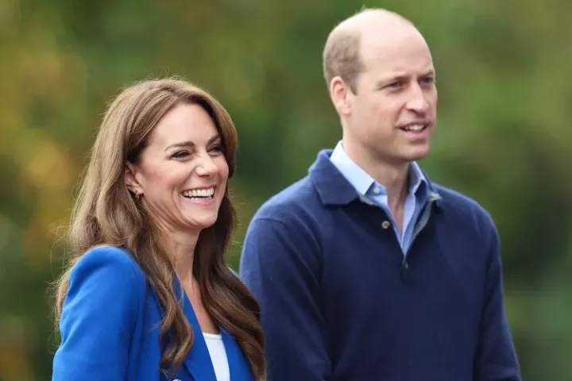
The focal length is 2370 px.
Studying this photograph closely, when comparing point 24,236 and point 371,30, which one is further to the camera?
point 24,236

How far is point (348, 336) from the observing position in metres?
7.05

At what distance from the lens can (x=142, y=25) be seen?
1670 cm

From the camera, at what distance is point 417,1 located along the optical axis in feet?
56.0

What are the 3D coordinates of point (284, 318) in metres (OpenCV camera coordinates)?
(0.00, 0.37, 6.90)

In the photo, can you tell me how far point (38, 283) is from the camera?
1548 centimetres

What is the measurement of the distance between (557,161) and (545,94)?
0.72 m

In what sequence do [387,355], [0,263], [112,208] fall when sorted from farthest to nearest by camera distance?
[0,263]
[387,355]
[112,208]

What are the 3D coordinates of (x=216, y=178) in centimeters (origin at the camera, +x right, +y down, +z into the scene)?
(-17, -3, 593)

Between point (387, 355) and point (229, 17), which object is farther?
point (229, 17)

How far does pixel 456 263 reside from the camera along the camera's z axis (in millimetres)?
7500

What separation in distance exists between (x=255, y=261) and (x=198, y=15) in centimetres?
1037

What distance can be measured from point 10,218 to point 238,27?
2798mm

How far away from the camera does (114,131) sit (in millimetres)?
5801

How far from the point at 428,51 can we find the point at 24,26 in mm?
8999

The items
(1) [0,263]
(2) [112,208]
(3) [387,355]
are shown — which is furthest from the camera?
(1) [0,263]

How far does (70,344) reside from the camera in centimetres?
532

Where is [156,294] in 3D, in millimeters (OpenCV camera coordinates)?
(-308, 247, 5656)

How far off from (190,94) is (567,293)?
11107mm

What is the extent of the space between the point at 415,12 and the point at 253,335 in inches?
433

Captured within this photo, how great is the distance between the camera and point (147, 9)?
55.2 feet

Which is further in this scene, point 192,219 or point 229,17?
point 229,17

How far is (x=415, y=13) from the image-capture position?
55.9 ft
